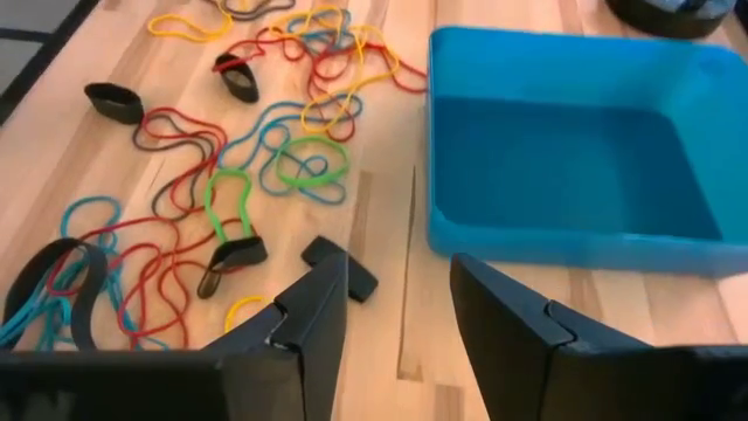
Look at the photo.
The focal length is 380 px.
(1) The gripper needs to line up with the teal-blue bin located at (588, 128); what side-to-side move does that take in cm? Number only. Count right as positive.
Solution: 18.8
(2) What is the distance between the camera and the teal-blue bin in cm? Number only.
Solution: 34.8
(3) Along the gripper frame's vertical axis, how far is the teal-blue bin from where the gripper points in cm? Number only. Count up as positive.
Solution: 0.3
